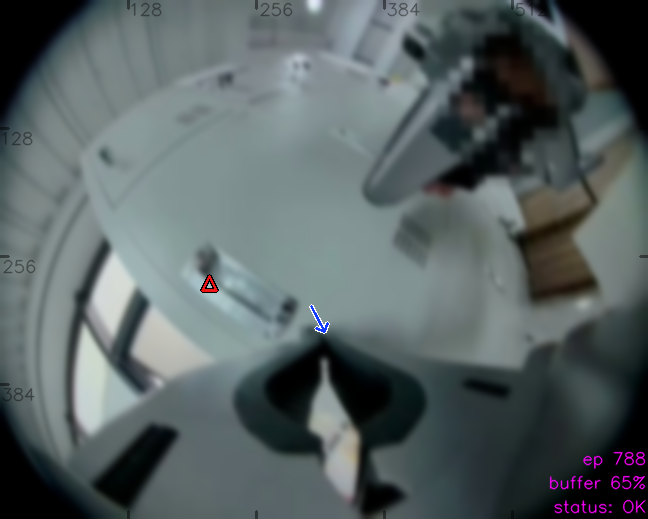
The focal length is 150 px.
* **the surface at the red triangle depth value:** 11.7cm.
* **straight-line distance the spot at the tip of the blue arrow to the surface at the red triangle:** 11.4cm.
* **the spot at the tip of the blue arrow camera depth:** 13.6cm.
